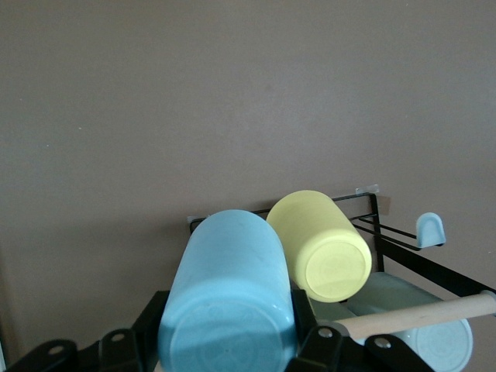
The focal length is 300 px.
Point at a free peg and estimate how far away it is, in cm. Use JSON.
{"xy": [430, 229], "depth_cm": 21.7}
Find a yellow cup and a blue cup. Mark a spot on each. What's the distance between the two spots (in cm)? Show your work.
Yellow cup: pixel (321, 249), depth ~ 20.2 cm
Blue cup: pixel (229, 301), depth ~ 12.7 cm
Gap in the image plane ~ 5.7 cm
Depth gap = 20.2 - 12.7 = 7.5 cm
Distance = sqrt(gap in the image plane**2 + depth gap**2) = sqrt(5.7**2 + 7.5**2) = 9.4 cm
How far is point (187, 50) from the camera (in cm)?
34.1
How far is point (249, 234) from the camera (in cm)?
18.1
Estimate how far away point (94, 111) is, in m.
0.335
